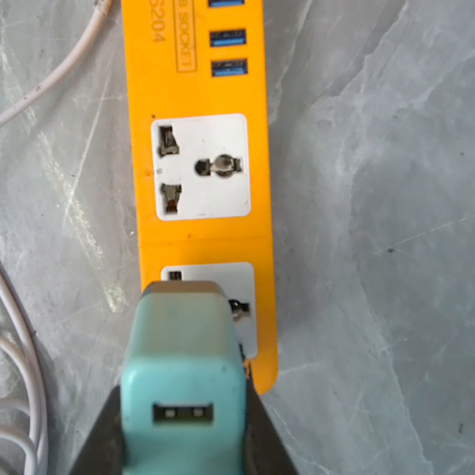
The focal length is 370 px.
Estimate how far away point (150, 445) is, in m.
0.077
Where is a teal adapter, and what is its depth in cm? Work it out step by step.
Position in the image: (182, 371)
Edges: (121, 406), (245, 406)
Apparent span = 245 − 121 = 124 px
Actual span ≈ 2.6 cm
Distance from the camera = focal length × actual span ÷ apparent span = 370 × 2.6 ÷ 124 = 7.8 cm
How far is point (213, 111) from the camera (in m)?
0.130
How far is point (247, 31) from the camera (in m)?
0.128
